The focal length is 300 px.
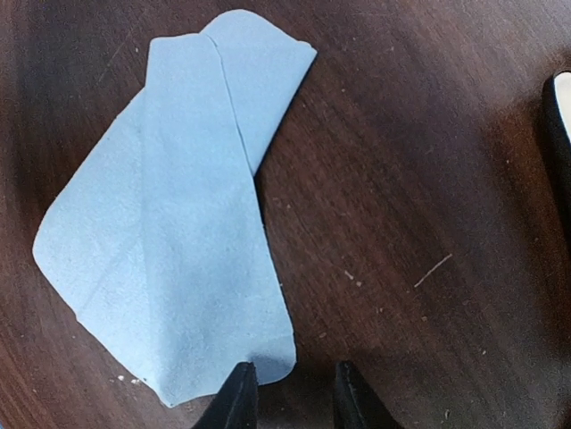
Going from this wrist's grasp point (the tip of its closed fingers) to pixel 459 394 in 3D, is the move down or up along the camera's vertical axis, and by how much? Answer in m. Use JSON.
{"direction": "down", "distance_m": 0.020}

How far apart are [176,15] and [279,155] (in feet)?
0.254

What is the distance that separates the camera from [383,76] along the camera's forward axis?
0.336ft

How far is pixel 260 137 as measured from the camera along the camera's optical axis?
0.326 ft

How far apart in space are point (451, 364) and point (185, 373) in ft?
0.327

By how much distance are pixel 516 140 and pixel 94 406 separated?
21.2 centimetres

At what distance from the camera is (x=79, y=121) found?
0.099 metres

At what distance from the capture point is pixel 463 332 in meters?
0.097

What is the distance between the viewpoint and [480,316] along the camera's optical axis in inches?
3.83

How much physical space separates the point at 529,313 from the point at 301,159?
0.117 meters

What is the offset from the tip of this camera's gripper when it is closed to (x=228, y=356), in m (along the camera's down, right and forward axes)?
(-0.005, -0.023, 0.002)

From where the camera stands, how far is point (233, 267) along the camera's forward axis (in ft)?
0.314

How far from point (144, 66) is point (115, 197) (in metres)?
0.052

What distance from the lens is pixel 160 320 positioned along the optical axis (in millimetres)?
93

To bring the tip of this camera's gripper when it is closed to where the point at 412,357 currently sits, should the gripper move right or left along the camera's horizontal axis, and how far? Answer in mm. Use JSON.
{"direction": "right", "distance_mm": 43}

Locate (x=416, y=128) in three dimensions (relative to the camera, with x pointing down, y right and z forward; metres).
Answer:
(-0.031, 0.046, 0.101)

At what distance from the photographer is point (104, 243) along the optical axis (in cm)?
9.6

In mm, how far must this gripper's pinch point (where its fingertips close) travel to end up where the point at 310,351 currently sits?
10

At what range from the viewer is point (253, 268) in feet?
0.316

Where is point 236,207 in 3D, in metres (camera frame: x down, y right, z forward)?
(-0.001, -0.017, 0.096)

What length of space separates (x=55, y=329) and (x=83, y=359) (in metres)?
0.018

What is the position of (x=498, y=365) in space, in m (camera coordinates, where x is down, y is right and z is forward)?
(0.065, 0.089, 0.096)
